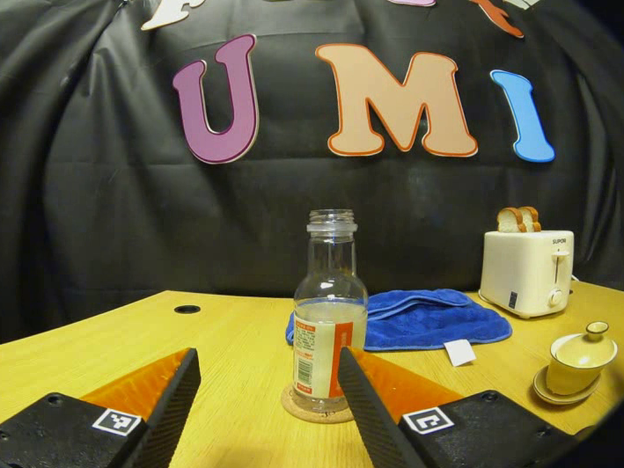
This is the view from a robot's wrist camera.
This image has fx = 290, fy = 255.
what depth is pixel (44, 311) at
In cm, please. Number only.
47.4

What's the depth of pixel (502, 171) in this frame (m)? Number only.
0.512

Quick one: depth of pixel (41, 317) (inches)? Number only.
18.2

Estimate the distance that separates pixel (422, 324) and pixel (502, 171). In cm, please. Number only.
42.9

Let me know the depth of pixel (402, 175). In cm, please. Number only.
53.8

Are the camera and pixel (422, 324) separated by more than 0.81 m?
No

